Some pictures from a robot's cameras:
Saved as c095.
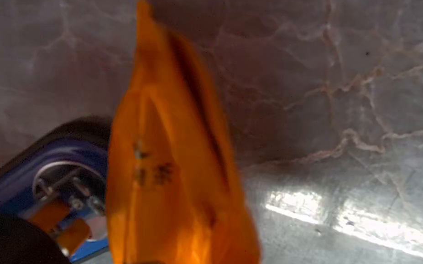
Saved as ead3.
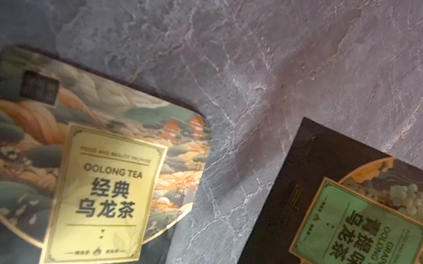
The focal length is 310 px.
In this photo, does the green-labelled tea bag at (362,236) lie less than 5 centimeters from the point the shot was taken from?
Nope.
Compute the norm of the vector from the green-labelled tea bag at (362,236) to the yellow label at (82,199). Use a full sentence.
The distance of the green-labelled tea bag at (362,236) from the yellow label at (82,199) is about 11.3 centimeters.
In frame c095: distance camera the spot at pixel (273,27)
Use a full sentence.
The depth of the spot at pixel (273,27) is 8.6 centimeters.
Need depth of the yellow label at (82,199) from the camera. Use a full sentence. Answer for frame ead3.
The z-distance from the camera to the yellow label at (82,199) is 12.6 centimeters.
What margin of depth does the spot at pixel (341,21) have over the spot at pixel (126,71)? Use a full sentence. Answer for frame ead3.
Subtracting the depth of the spot at pixel (126,71) from that of the spot at pixel (341,21) gives 6.3 centimeters.
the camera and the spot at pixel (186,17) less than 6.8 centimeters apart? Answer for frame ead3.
Nope.
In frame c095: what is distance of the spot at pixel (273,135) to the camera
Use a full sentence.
The estimated depth of the spot at pixel (273,135) from the camera is 9.5 centimeters.
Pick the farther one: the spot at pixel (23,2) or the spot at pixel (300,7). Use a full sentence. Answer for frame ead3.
Of the spot at pixel (23,2) and the spot at pixel (300,7), the camera is farther from the spot at pixel (300,7).
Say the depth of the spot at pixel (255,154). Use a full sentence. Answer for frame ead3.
Along the camera's viewing axis, the spot at pixel (255,154) is 17.5 centimeters out.
